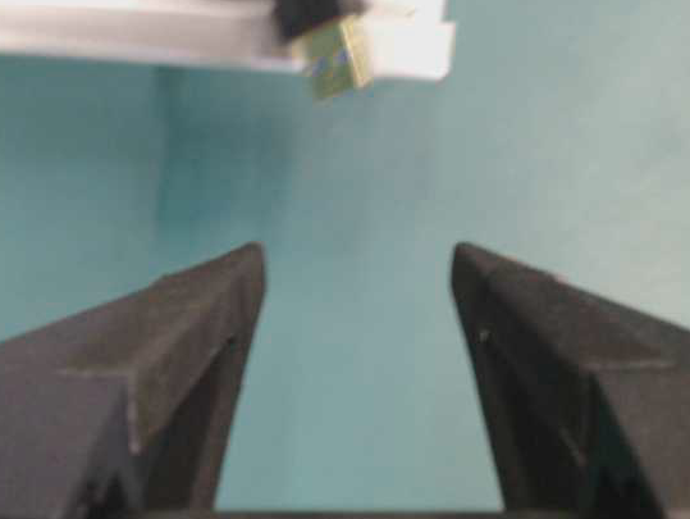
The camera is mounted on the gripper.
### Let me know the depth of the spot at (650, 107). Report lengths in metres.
0.208 m.

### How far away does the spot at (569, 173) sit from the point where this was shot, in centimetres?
20.9 cm.

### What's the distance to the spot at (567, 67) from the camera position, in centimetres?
20.1 cm.

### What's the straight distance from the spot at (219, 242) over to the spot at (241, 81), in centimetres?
3.9 cm.

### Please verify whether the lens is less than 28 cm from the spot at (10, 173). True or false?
True.

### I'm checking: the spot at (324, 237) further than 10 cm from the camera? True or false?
True.

